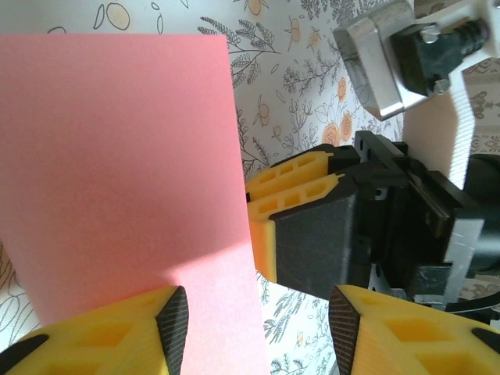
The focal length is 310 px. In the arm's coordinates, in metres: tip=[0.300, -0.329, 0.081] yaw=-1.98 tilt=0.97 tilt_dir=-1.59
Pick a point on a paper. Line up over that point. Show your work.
Paper: at (119, 208)
Going straight down, the gripper lands at: (225, 287)
Error right in the image: about -0.031 m
Error up in the image: about 0.031 m
Image right, in the arm's axes = (cos(yaw), sin(yaw)) = (cos(-1.98), sin(-1.98)) = (-0.398, -0.917)
Image up, in the arm's axes = (-sin(yaw), cos(yaw)) = (0.917, -0.398)
Move = error right * image right + error up * image up = -0.031 * (-0.398, -0.917) + 0.031 * (0.917, -0.398) = (0.041, 0.016) m
Goal = tip + move = (0.300, -0.329) + (0.041, 0.016) = (0.341, -0.313) m
Distance to move = sqrt(0.041^2 + 0.016^2) = 0.044 m
Already lined up (within 0.02 m)? 0.044 >= 0.02, so no
